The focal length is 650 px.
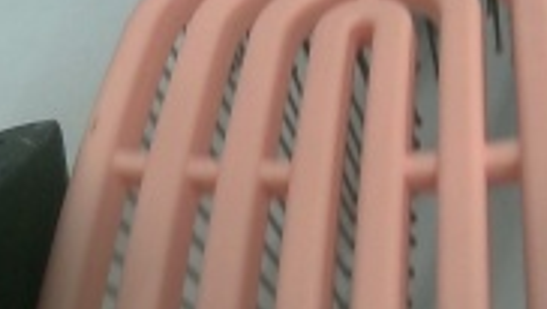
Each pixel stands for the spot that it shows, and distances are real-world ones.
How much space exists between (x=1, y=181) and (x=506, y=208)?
0.12m

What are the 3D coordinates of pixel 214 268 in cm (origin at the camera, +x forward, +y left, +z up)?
(7.4, 0.7, -1.3)

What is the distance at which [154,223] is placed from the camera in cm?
7.6

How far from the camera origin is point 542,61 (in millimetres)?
78

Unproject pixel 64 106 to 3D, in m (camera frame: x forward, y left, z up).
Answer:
(0.171, 0.054, 0.012)

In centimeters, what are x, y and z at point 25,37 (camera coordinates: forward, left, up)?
(17.8, 6.6, 3.1)

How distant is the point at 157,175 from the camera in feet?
0.26

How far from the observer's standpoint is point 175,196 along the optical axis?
0.08m

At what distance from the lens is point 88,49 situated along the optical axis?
0.18 m

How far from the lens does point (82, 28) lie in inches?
7.01

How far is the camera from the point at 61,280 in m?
0.08

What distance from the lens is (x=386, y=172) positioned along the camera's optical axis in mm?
75

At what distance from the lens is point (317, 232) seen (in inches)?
2.89
